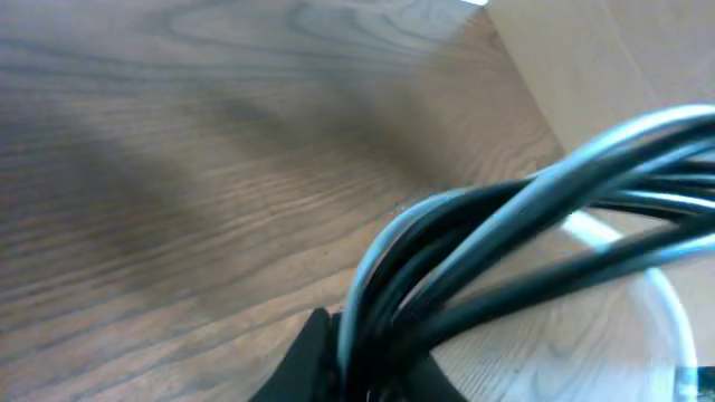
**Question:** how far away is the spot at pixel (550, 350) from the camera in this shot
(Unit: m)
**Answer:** 0.44

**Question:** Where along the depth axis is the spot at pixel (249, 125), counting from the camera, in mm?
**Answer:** 284

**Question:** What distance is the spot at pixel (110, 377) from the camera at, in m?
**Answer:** 0.18

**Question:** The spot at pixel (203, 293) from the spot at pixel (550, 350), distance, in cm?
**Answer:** 41

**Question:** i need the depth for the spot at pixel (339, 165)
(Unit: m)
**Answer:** 0.33

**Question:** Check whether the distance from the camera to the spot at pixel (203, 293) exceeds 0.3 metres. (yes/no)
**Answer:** No.

